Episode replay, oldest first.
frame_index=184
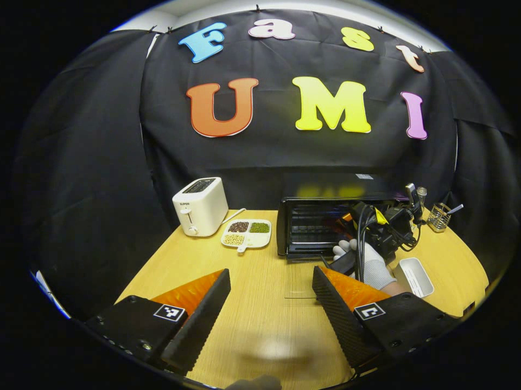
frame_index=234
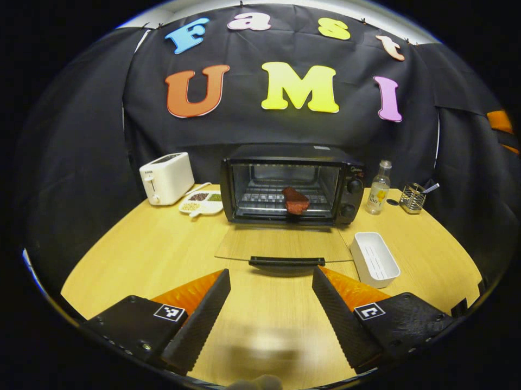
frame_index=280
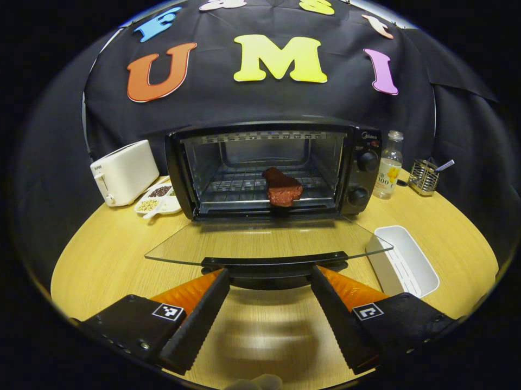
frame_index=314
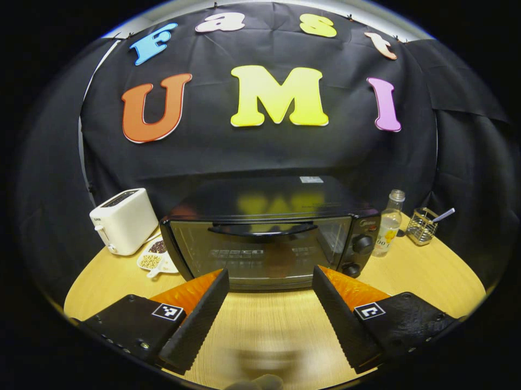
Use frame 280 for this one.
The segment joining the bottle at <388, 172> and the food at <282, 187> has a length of 10.3 in.
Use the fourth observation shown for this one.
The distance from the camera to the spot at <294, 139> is 22.5 in.
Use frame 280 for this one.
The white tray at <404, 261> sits 7.1 in from the camera.
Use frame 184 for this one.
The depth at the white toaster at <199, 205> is 19.9 in.
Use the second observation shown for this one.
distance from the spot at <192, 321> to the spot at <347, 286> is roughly 4.1 in
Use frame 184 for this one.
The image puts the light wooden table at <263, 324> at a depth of 9.9 in.
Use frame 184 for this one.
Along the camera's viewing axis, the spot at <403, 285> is 9.5 in out.
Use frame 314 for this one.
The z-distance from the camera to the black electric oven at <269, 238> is 8.2 in.
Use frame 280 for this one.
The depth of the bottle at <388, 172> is 12.5 in.
